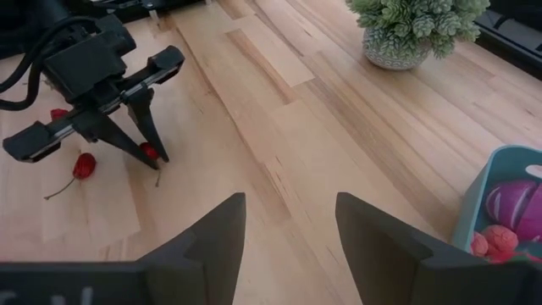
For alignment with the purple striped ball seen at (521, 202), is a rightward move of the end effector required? yep
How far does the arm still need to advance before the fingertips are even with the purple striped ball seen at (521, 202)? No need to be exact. 10 centimeters
